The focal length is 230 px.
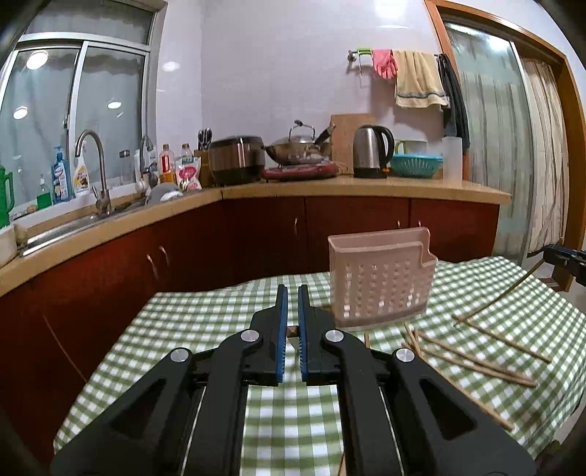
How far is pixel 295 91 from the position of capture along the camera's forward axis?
1.176 metres

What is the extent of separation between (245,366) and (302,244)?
781mm

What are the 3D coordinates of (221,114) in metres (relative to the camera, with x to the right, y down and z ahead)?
(-0.510, -0.870, 1.377)

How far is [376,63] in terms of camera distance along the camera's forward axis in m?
0.867

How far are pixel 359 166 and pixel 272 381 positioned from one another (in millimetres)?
939

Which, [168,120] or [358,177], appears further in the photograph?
[168,120]

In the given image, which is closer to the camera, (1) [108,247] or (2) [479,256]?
(1) [108,247]

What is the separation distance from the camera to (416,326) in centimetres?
32.5

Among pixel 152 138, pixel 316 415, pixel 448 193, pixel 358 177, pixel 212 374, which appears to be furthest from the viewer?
pixel 152 138

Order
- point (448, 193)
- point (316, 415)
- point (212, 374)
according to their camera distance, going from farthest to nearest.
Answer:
point (448, 193), point (316, 415), point (212, 374)

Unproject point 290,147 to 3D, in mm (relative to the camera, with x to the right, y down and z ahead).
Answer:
(-13, -383, 916)

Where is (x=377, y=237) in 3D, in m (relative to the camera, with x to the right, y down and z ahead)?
(0.140, 0.001, 0.358)

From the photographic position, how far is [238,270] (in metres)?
0.996

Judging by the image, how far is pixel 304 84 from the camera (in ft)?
3.759

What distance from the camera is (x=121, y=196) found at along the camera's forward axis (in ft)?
3.041

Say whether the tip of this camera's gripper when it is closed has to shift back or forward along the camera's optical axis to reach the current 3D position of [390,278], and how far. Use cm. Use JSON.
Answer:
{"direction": "forward", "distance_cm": 18.3}

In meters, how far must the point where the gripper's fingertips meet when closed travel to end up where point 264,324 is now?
0.042

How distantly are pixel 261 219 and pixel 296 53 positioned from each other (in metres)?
1.114

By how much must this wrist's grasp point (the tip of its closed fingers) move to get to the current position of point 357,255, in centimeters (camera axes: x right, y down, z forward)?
(8.7, -1.0, 16.8)

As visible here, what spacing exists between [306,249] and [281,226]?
12.8 cm

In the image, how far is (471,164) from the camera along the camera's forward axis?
44.81 inches

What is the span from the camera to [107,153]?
3.024 ft

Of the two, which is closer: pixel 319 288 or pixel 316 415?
pixel 316 415

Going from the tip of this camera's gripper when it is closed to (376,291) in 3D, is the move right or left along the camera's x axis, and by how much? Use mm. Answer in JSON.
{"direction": "right", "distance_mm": 127}

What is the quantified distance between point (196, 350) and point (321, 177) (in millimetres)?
774

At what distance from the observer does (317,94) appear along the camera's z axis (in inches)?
45.05

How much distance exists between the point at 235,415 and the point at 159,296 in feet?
1.740
